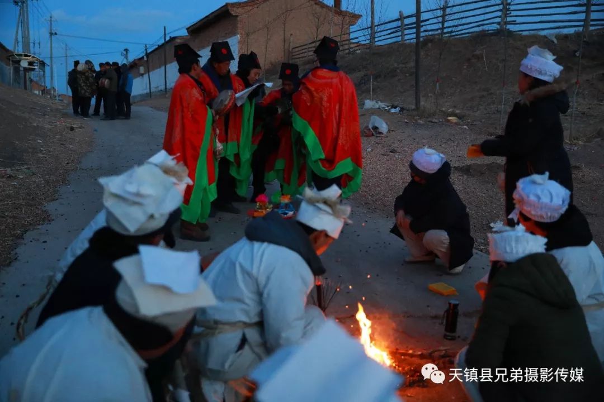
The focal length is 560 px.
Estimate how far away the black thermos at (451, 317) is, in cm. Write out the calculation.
Edges: (452, 300), (449, 340)
True span parallel to the image plane ≈ 28.9 cm
Apparent span = √((452 − 449)² + (340 − 300)²) = 40 px
Distance from the camera = focal length × true span ÷ apparent span = 560 × 28.9 ÷ 40 = 404.6 cm
